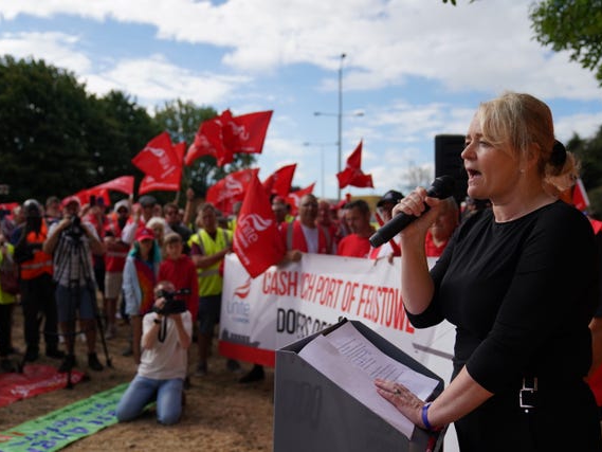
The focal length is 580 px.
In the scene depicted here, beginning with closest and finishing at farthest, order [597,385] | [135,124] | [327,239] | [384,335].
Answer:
1. [597,385]
2. [384,335]
3. [327,239]
4. [135,124]

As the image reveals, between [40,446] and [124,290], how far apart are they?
2.68 meters

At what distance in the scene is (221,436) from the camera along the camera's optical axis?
526cm

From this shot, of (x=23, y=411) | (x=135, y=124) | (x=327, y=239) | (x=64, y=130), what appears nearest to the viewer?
(x=23, y=411)

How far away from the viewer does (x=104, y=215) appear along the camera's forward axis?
482 inches

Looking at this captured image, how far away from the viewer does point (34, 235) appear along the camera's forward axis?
7641 millimetres

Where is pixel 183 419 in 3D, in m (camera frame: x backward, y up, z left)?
(-5.72, -1.91, 1.16)

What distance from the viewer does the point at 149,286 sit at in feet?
23.9

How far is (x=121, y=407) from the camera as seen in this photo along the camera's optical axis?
558cm

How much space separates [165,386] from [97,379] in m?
1.75

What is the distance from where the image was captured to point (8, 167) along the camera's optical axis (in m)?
32.0

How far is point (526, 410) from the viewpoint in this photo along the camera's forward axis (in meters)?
1.49

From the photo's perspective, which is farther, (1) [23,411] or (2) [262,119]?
(2) [262,119]

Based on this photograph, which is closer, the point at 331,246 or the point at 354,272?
the point at 354,272

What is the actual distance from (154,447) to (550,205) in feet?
14.4

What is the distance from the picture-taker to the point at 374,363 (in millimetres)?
1721

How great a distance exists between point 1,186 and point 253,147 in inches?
147

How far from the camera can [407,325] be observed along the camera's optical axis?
4458mm

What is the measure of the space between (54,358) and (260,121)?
15.2ft

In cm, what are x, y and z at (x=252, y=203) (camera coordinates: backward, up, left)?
(-632, 24, 53)

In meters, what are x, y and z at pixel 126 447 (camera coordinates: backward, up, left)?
(-4.95, -1.89, 1.49)

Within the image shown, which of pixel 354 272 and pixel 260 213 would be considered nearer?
pixel 354 272

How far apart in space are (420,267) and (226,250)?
577cm
